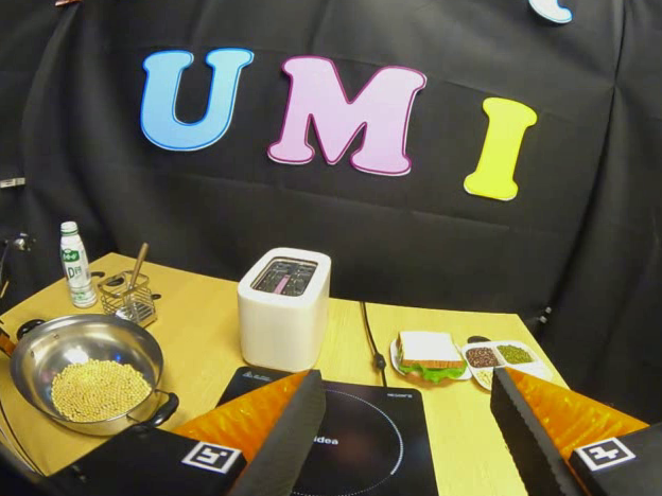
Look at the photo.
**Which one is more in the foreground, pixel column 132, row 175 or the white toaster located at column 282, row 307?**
white toaster located at column 282, row 307

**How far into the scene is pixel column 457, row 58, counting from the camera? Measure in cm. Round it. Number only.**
74

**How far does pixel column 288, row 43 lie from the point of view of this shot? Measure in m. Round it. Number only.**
0.76

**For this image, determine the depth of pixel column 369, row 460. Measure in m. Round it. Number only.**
0.32

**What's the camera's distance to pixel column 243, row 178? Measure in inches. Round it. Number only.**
35

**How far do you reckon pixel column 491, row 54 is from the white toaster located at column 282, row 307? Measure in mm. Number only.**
896

